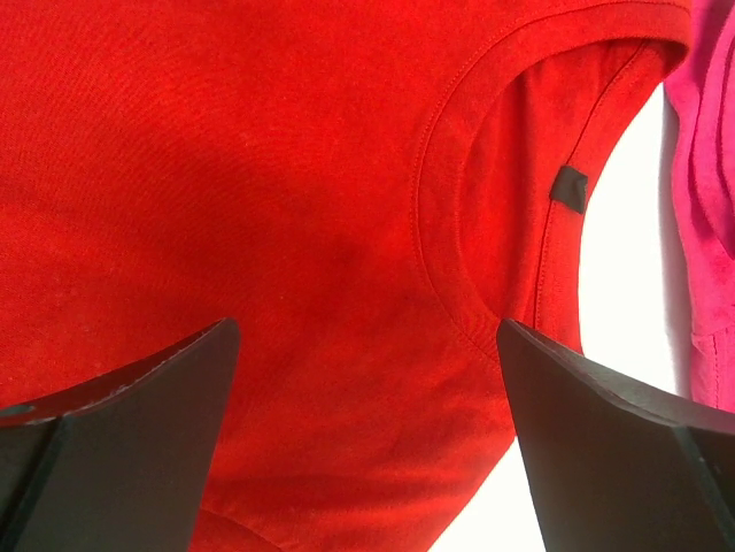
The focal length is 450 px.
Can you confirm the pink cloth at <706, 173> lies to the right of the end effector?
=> yes
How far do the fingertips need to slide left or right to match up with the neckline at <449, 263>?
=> right 3.5 cm
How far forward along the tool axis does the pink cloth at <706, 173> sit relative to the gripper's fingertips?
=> 9.4 cm
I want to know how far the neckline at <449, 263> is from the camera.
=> 18.7 cm
